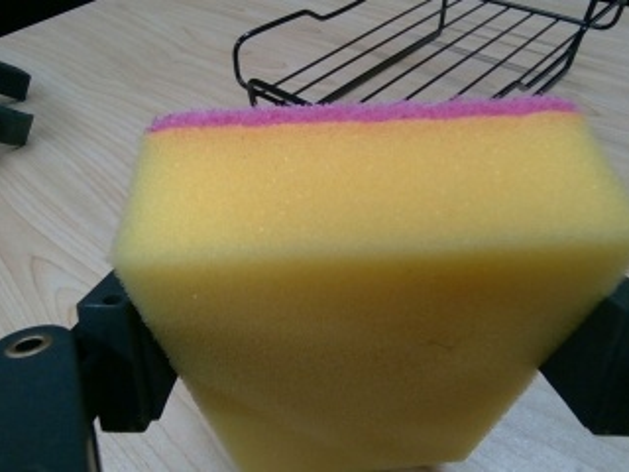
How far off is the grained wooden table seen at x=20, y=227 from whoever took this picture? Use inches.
9.4 in or so.
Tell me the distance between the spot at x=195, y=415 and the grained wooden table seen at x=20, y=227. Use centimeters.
Roughly 16.1 cm.
